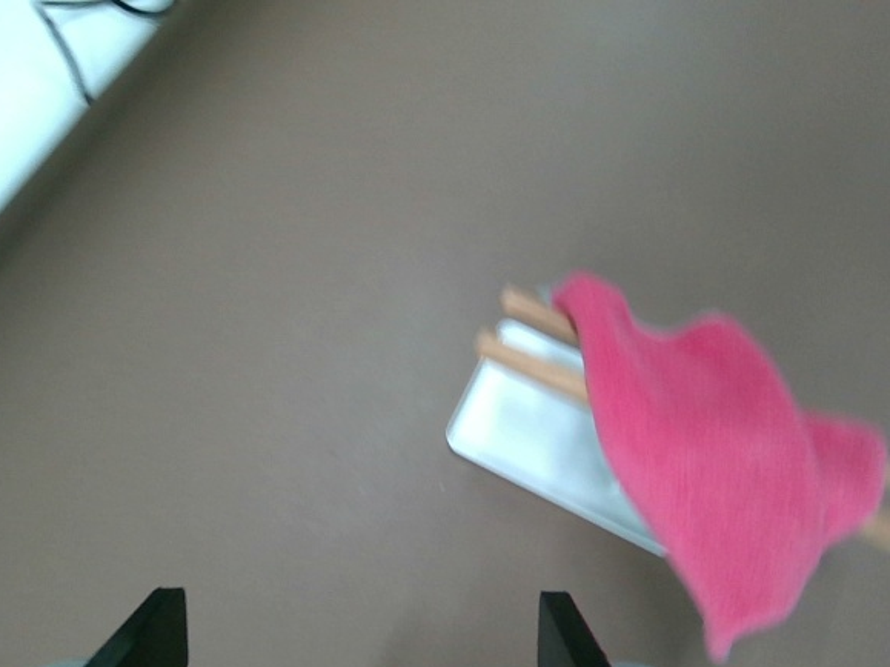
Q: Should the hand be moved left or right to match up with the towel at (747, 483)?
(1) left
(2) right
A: (2)
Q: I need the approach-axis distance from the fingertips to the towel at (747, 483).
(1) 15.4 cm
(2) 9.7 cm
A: (2)
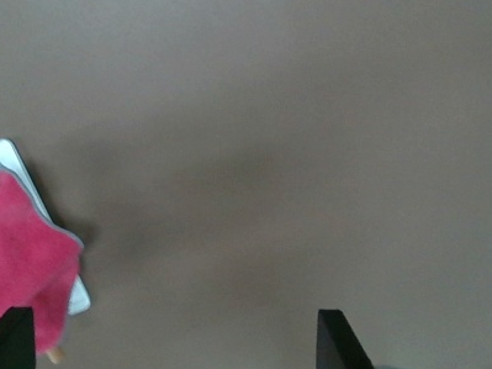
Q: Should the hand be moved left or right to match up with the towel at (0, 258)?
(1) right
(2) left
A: (2)
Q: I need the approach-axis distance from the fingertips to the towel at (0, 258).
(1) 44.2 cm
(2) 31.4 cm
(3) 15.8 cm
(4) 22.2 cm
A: (2)
